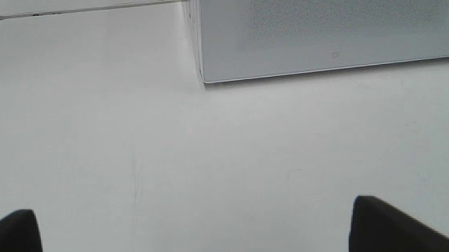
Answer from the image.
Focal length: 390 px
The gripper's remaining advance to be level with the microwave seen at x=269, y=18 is 38 centimetres.
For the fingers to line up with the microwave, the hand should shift 9 centimetres to the right.
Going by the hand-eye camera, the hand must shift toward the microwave up.
